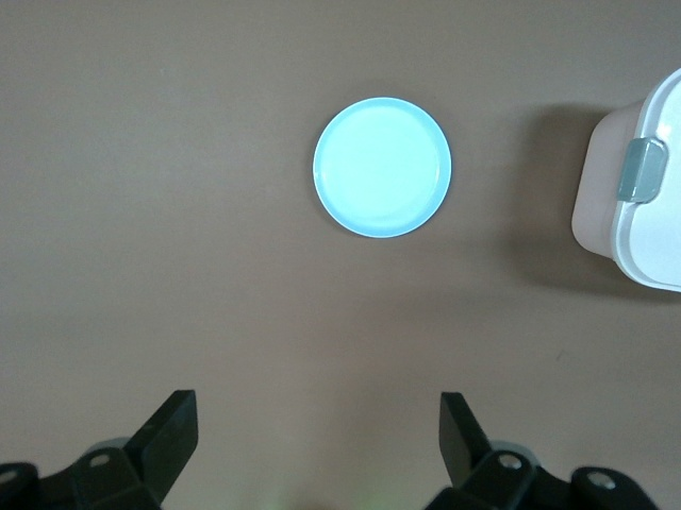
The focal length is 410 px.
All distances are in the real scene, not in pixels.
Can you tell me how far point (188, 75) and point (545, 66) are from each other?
48.1cm

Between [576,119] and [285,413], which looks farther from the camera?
[285,413]

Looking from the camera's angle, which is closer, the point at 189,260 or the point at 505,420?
the point at 189,260

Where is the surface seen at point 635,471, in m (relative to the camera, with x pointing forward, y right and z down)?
(0.652, 0.465, 0.338)

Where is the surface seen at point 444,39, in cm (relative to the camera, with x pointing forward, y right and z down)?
(54.5, 13.4, -29.3)

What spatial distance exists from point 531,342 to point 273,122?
49.2 centimetres

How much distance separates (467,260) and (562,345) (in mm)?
199

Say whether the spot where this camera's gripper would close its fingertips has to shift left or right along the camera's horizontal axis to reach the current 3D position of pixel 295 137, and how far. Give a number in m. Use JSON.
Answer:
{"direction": "left", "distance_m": 0.056}

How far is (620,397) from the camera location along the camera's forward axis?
0.632 meters

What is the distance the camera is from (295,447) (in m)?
0.642

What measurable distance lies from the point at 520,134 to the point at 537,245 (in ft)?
0.524

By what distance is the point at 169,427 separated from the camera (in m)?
0.126

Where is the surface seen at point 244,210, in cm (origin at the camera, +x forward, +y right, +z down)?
(58.2, -14.1, -6.9)

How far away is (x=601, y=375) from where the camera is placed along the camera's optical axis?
0.625m

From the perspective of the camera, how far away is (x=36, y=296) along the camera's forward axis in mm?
600

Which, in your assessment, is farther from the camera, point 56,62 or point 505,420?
point 505,420

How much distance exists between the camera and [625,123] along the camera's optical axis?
469mm

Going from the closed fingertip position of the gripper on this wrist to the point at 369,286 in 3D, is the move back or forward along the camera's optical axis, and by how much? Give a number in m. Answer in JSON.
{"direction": "forward", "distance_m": 0.436}

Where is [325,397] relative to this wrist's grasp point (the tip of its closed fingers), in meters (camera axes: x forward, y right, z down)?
(0.465, -0.019, 0.149)

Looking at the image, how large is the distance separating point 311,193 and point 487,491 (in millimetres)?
513

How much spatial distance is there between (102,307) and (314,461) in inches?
15.69

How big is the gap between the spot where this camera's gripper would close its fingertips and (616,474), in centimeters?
10.1

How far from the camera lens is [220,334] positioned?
611 mm

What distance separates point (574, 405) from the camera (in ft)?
2.078

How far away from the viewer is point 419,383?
24.63 inches
